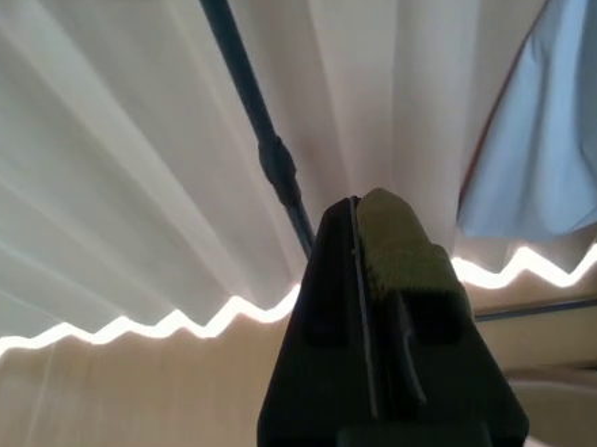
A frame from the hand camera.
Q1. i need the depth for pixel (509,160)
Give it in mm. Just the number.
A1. 680

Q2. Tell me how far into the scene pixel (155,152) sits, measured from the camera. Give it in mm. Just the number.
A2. 711

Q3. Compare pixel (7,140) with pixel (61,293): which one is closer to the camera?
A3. pixel (7,140)

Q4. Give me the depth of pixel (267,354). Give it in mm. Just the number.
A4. 1232

